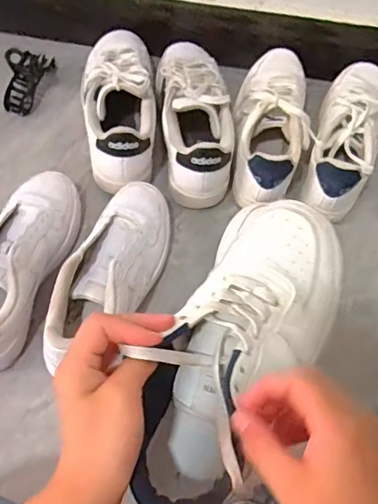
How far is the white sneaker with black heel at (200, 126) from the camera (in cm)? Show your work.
Endpoints: (186, 42), (208, 208)
True size ≈ 22.2 cm
Size in the image = √((208 - 186)² + (208 - 42)²) = 167 px
Focal length ≈ 530 px
Depth = focal length · true size / size in the image = 530 · 22.2 / 167 = 70.5 cm
